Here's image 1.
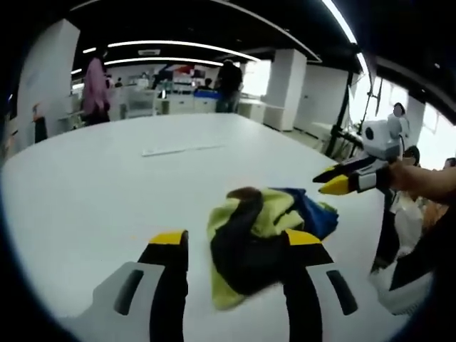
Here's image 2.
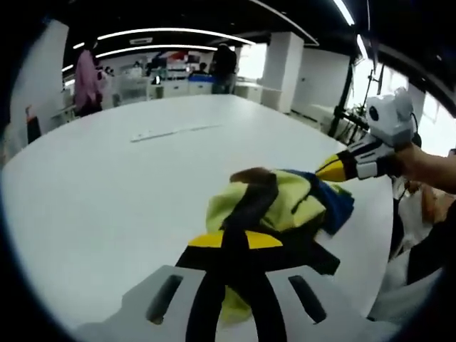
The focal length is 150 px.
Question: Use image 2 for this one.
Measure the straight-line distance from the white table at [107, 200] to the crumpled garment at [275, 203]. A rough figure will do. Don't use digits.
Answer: twenty-five centimetres

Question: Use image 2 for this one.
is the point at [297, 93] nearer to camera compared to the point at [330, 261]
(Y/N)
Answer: N

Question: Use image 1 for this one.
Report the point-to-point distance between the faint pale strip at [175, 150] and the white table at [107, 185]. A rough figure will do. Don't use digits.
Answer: twenty-four centimetres

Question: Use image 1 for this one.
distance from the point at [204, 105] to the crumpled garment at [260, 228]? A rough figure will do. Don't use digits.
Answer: two hundred forty-three centimetres

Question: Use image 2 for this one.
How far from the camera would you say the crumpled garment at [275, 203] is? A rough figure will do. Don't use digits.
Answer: sixteen centimetres

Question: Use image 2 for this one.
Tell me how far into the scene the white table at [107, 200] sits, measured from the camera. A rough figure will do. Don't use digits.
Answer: seventeen centimetres

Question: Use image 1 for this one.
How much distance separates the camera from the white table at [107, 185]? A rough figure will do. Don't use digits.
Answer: twenty-five centimetres

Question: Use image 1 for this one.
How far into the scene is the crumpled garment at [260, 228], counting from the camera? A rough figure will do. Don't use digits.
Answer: nineteen centimetres

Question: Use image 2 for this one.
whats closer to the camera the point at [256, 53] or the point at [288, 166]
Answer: the point at [288, 166]

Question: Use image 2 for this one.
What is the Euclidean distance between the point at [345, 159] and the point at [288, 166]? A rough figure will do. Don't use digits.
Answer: fifteen centimetres

